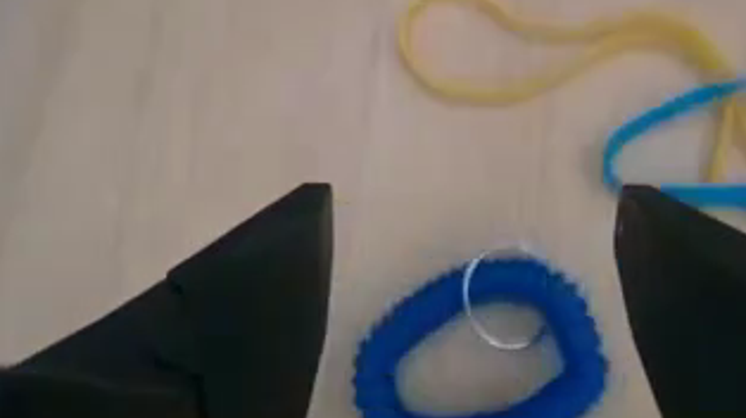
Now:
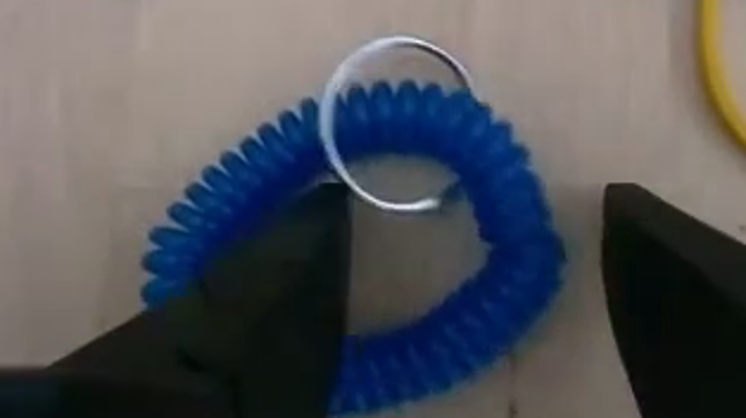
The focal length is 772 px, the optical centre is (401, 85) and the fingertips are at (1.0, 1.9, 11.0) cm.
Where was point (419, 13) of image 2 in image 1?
[524, 227]
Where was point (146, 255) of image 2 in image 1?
[353, 376]
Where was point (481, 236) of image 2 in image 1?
[560, 355]
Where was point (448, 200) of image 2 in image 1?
[538, 338]
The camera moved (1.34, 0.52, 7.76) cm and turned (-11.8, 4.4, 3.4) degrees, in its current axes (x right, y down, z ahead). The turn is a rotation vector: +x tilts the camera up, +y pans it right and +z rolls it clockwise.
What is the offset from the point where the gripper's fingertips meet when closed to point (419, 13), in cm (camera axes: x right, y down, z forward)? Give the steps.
In image 1: (524, 227)
Lens distortion: small
With the camera's turn undone = (524, 227) rotated by (11.8, -4.4, -3.4) degrees = (466, 60)
Disparity in x = 466 - 419 = 47 px
Pixels from centre = 466 - 401 = 65 px
Depth = (focal length * move right - pixels from centre * move ahead) / disparity = (772 * 1.34 - 65 * 7.76) / 47 = (1034.48 - 504.4) / 47 = 530.08 / 47 = 11.3 cm
Right of the camera = (x - centre x) * depth / focal length = (419 - 401) * 11.3 / 772 = 0.3 cm
Down from the camera = (y - centre y) * depth / focal length = (13 - 85) * 11.3 / 772 = -1.1 cm
From the fingertips = (right, down, depth) - fingertips = (0.3, -1.1, 11.3) - (1.0, 1.9, 11.0) = (-0.7, -3.0, 0.3) cm
Between the fingers? no
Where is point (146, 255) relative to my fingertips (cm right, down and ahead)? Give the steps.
In image 1: (353, 376)
Lens distortion: small
With the camera's turn undone = (353, 376) rotated by (11.8, -4.4, -3.4) degrees = (309, 210)
Disparity in x = 309 - 146 = 163 px
Pixels from centre = 309 - 401 = -92 px
Depth = (focal length * move right - pixels from centre * move ahead) / disparity = (772 * 1.34 - (-92) * 7.76) / 163 = (1034.48 - (-713.92)) / 163 = 1748.4 / 163 = 10.7 cm
Right of the camera = (x - centre x) * depth / focal length = (146 - 401) * 10.7 / 772 = -3.5 cm
Down from the camera = (y - centre y) * depth / focal length = (255 - 85) * 10.7 / 772 = 2.4 cm
From the fingertips = (right, down, depth) - fingertips = (-3.5, 2.4, 10.7) - (1.0, 1.9, 11.0) = (-4.5, 0.5, -0.3) cm
Between the fingers? maybe
